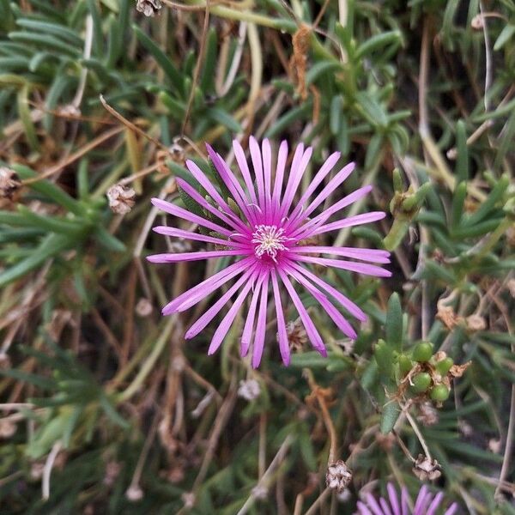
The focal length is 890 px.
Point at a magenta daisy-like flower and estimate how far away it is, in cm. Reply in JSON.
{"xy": [269, 244], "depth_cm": 17.2}
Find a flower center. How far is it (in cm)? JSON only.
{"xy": [269, 240], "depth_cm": 17.3}
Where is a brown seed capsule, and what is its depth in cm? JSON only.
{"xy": [338, 475], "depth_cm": 17.4}
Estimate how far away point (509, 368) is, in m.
0.21
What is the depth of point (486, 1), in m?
0.21
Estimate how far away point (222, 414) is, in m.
0.23
